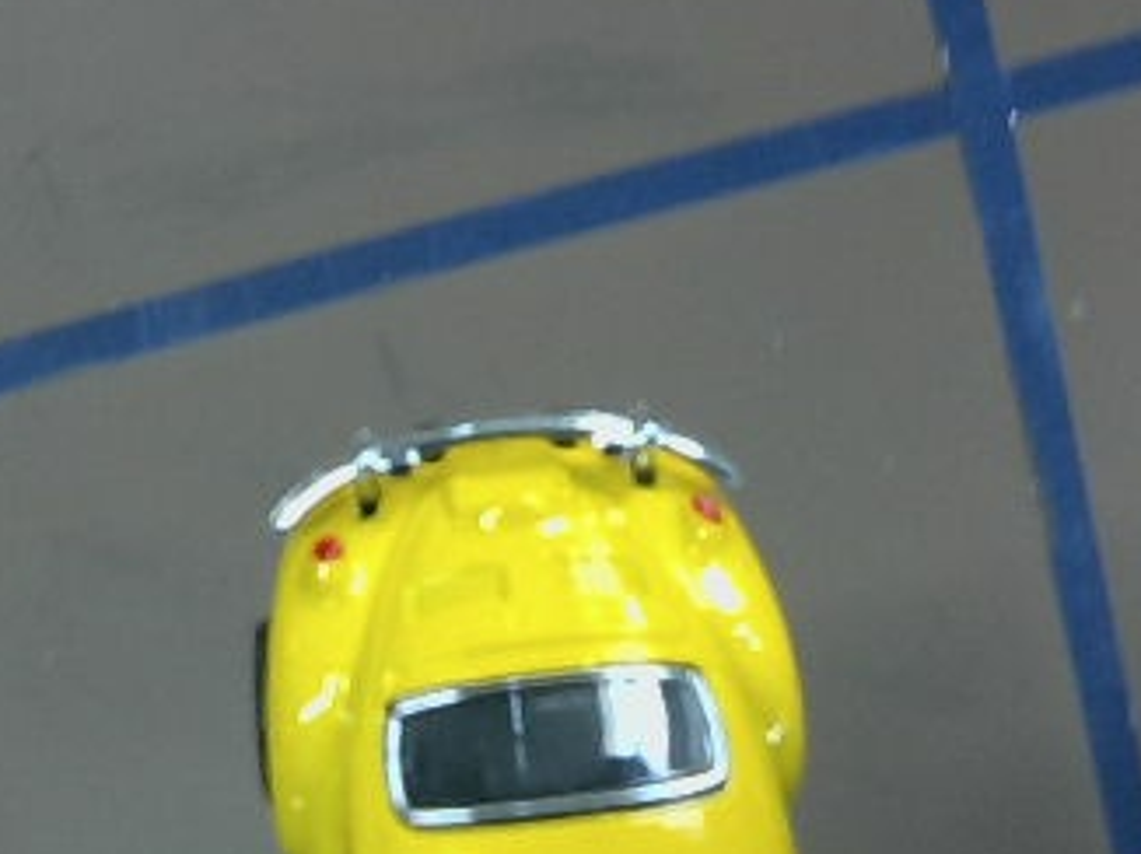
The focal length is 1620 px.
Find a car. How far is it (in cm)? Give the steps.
Pixel: (537, 705)
Endpoints: (283, 841), (790, 820)
Apparent size = √((790 − 283)² + (841 − 820)²) = 507 px
True size ≈ 4.3 cm
Distance = focal length × true size ÷ apparent size = 1620 × 4.3 ÷ 507 = 13.7 cm
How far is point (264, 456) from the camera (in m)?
0.33
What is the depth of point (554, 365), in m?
0.32
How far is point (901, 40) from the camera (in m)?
0.30
